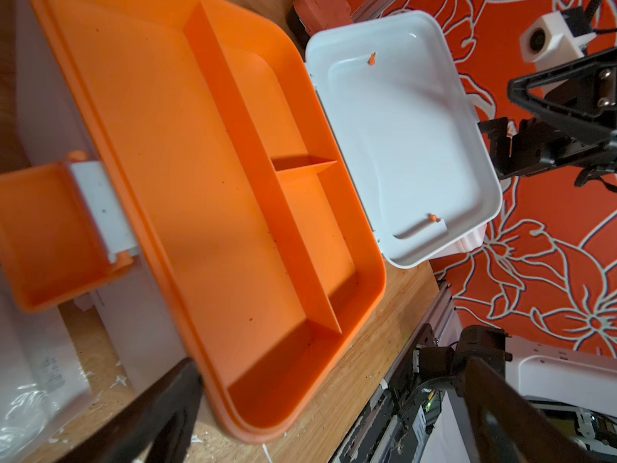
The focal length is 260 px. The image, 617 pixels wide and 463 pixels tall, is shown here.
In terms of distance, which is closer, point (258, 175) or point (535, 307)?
point (258, 175)

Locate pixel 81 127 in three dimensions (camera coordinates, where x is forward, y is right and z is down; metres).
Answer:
(0.105, -0.084, -0.037)

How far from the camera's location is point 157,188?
13.7 centimetres

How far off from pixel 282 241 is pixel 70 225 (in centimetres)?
9.5

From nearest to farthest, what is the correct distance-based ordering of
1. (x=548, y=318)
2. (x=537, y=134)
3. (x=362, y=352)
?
(x=537, y=134) < (x=362, y=352) < (x=548, y=318)

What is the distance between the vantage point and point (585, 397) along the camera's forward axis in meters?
0.294

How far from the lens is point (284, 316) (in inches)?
6.67

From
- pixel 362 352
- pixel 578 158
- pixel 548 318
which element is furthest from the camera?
pixel 548 318

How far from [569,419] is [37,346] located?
0.545 metres

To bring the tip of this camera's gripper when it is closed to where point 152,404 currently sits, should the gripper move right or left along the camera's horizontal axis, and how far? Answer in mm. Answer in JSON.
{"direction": "left", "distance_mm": 52}

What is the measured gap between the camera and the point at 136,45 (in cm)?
14.0

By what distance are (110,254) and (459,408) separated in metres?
0.653

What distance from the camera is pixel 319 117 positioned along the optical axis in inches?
8.36

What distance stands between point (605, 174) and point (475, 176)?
0.350ft

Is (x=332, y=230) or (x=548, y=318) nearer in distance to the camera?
(x=332, y=230)

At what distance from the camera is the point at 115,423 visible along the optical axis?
0.234ft

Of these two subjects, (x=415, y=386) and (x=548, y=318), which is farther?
(x=548, y=318)

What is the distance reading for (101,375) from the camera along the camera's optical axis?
18.3cm

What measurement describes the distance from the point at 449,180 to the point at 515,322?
55.1 centimetres

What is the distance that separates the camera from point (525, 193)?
0.534m

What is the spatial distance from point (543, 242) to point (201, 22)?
70.8 centimetres

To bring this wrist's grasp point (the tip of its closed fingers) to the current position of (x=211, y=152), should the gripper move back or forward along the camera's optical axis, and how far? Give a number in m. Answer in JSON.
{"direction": "forward", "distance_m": 0.059}

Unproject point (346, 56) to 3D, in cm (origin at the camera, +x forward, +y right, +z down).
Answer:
(25.5, 3.9, -16.6)

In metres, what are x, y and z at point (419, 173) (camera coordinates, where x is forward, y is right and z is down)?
(0.262, 0.118, -0.057)

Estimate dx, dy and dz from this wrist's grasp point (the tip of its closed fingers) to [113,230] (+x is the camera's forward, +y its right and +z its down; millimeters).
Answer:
(6, -80, -48)

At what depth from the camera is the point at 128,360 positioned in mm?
172

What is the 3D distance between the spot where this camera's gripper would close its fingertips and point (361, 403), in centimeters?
30.0
